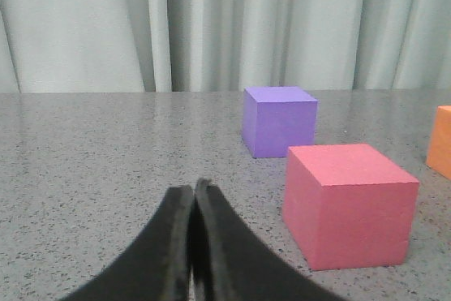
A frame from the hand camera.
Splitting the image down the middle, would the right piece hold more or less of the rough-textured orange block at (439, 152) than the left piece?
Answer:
more
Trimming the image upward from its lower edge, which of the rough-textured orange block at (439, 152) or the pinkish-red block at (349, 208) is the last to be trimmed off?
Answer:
the rough-textured orange block
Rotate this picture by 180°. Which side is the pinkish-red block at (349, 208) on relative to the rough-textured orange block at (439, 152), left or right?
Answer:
right
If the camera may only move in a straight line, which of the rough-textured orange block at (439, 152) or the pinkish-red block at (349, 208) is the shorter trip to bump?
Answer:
the pinkish-red block
